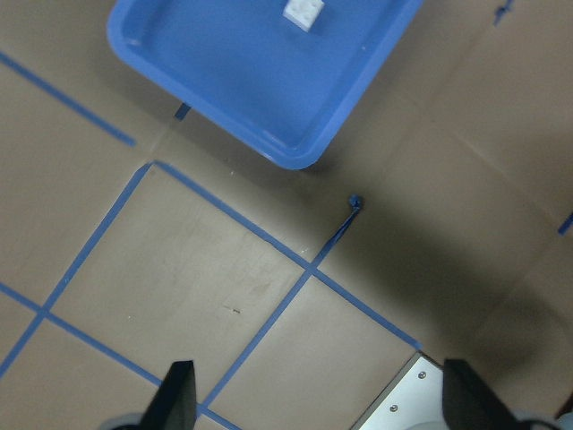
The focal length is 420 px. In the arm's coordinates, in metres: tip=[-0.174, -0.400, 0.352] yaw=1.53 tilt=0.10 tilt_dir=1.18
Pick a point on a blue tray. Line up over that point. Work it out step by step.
Blue tray: pixel (281, 85)
Spot straight below the gripper: (272, 220)
Gap right in the image ~ 0.015 m
Gap up in the image ~ 0.163 m
Image right, in the arm's axes = (cos(yaw), sin(yaw)) = (cos(1.53), sin(1.53)) = (0.041, 0.999)
Image up, in the arm's axes = (-sin(yaw), cos(yaw)) = (-0.999, 0.041)
Move = gap right * image right + gap up * image up = 0.015 * (0.041, 0.999) + 0.163 * (-0.999, 0.041) = (-0.162, 0.022) m
Goal = tip + move = (-0.174, -0.400) + (-0.162, 0.022) = (-0.336, -0.378) m
Length of the move = sqrt((-0.162)**2 + 0.022**2) = 0.163 m
Lined up before the move (within 0.02 m)? 0.163 >= 0.02, so no
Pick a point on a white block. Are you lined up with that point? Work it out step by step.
White block: pixel (305, 18)
Spot straight below the gripper: (272, 220)
Gap right in the image ~ 0.043 m
Gap up in the image ~ 0.230 m
Image right, in the arm's axes = (cos(yaw), sin(yaw)) = (cos(1.53), sin(1.53)) = (0.041, 0.999)
Image up, in the arm's axes = (-sin(yaw), cos(yaw)) = (-0.999, 0.041)
Move = gap right * image right + gap up * image up = 0.043 * (0.041, 0.999) + 0.230 * (-0.999, 0.041) = (-0.228, 0.052) m
Goal = tip + move = (-0.174, -0.400) + (-0.228, 0.052) = (-0.402, -0.348) m
Length of the move = sqrt((-0.228)**2 + 0.052**2) = 0.234 m
Lined up (within 0.02 m)? 0.234 >= 0.02, so no
